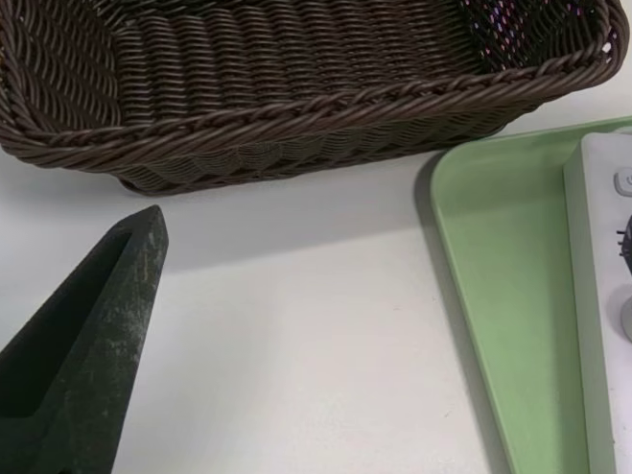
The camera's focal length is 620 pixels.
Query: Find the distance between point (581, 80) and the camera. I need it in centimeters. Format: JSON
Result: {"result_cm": 27.6}
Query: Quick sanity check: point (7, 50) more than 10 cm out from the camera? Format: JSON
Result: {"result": true}
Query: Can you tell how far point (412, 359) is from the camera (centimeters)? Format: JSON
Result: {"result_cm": 32.0}
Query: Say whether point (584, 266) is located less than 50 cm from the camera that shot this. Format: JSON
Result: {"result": true}
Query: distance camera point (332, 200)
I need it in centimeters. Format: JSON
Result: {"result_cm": 36.5}
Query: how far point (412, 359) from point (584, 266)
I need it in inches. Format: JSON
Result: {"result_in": 4.0}
